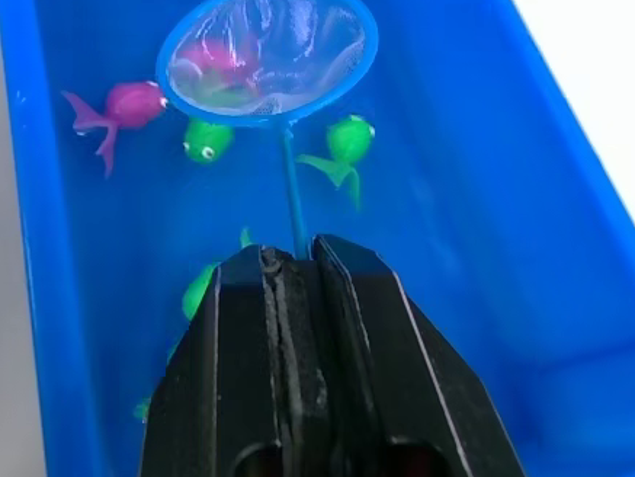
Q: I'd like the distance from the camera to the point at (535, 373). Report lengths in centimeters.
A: 22.8 centimeters.
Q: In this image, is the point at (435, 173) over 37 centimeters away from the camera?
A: Nope.
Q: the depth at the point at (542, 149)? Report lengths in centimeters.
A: 21.8 centimeters.
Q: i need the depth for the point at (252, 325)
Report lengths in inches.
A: 2.6 inches.
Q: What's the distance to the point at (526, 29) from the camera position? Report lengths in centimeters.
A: 22.5 centimeters.
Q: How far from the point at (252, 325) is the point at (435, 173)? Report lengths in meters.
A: 0.199 meters.
